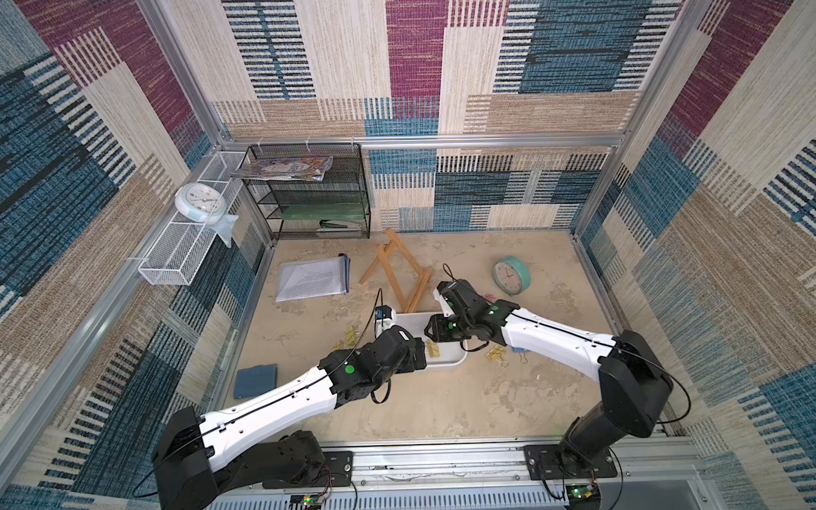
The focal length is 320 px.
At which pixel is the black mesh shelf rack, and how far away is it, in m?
(293, 208), 1.116 m
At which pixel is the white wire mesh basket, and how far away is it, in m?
(205, 203), 0.768 m
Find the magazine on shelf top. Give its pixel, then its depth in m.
(308, 168), 0.885 m
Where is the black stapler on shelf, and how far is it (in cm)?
(326, 225), 113.1 cm
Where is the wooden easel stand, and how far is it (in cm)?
(383, 251), 87.4 cm
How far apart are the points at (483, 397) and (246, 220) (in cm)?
95.2
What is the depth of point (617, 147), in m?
0.971
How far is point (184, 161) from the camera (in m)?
0.814
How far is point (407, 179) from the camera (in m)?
1.088
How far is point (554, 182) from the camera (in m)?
1.107
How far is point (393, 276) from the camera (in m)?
0.914
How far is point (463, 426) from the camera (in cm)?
80.8
